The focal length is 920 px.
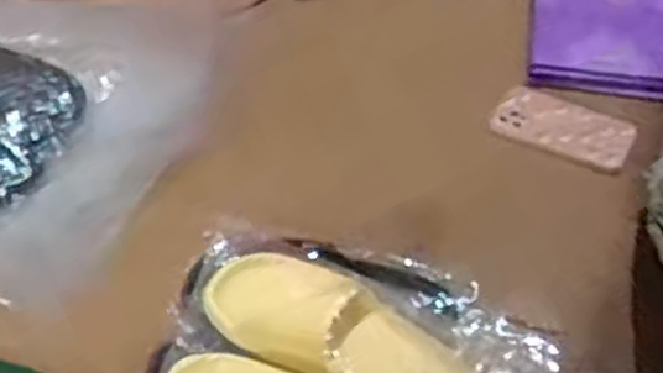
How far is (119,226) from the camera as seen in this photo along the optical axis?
95.9 centimetres

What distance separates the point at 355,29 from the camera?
1.15m

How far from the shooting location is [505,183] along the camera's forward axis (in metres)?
1.06

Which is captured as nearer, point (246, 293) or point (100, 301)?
point (246, 293)

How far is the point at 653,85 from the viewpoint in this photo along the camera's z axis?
3.325ft

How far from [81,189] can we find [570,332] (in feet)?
1.96

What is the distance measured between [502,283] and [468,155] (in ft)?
0.57

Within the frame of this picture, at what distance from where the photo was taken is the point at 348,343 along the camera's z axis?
2.454 ft

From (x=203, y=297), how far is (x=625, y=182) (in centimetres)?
44.7

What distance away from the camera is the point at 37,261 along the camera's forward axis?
929 millimetres

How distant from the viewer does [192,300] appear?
820mm

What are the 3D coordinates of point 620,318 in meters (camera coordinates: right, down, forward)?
(0.335, 0.153, 1.043)

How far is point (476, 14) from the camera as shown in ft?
3.58

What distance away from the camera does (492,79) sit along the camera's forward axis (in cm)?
105.6

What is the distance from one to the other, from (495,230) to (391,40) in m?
0.27

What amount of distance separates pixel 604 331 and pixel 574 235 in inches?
5.25

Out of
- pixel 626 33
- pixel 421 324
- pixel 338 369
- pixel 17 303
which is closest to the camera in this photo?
pixel 338 369

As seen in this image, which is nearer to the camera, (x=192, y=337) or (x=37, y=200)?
(x=192, y=337)

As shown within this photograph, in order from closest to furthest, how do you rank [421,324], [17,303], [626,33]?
[421,324]
[17,303]
[626,33]

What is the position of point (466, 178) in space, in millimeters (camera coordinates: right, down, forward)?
(163, -10, 1098)

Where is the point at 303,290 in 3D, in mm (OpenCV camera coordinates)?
(-23, 88, 774)

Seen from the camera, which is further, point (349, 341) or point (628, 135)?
point (628, 135)

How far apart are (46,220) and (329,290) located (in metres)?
0.33
